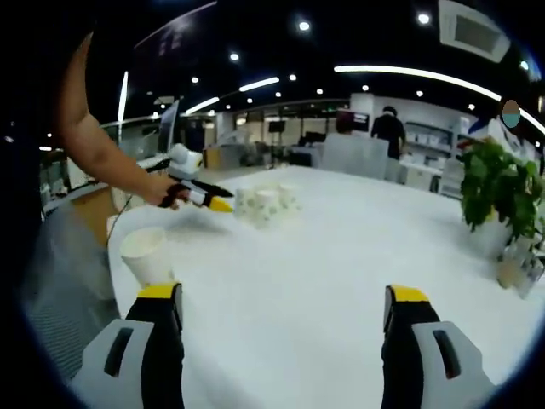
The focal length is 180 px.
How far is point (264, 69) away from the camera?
3.419m

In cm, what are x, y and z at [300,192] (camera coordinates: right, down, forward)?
(7.3, -5.4, 68.6)

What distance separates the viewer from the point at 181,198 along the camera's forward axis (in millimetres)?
369

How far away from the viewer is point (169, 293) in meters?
0.081

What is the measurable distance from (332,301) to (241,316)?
124 millimetres

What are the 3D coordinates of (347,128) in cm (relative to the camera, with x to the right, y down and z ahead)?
(109.1, -130.6, 265.2)

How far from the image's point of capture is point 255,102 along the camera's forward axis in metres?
5.062

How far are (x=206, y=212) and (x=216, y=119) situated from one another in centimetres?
566.3

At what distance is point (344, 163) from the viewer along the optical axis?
1.111 metres

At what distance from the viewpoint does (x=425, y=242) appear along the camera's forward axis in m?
0.338

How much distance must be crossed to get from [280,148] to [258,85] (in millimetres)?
2166

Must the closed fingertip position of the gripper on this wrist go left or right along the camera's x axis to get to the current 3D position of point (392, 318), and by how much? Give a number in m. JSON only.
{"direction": "right", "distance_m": 0.045}

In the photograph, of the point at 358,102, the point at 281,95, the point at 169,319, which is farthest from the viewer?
the point at 281,95

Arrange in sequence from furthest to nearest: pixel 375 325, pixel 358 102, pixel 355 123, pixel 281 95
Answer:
pixel 281 95
pixel 358 102
pixel 355 123
pixel 375 325

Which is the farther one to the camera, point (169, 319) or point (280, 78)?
point (280, 78)

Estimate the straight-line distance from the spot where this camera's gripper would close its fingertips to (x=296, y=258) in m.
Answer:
0.192

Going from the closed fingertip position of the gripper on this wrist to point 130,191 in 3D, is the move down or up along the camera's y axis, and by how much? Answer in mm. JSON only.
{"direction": "up", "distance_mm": 91}

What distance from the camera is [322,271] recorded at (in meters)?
0.281

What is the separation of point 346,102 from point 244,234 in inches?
225.77

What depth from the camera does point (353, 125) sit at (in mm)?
2646

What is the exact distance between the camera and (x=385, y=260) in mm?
294

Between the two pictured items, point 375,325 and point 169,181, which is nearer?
point 375,325

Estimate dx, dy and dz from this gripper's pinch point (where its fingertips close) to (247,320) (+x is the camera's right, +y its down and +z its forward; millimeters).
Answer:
(-53, 85, 62)

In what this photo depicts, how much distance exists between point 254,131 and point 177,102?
17.130 ft

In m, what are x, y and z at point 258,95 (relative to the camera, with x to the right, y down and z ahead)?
(-0.727, -3.607, 4.986)

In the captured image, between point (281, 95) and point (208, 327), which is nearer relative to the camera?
point (208, 327)

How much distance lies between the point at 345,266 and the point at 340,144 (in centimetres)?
101.9
